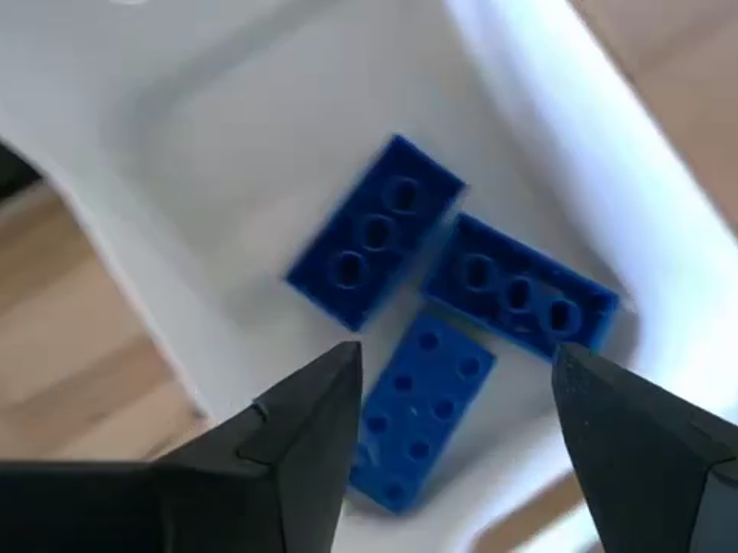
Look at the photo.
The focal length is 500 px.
Suppose the camera were aimed squarely at the blue block @ (349,268). Which way, right or left, should it pan to center the blue brick @ (497,281)?
Answer:
Right
Would a leftward swipe starting at the blue block @ (349,268), as seen by the camera, head toward the blue brick @ (497,281)?
Answer:
No
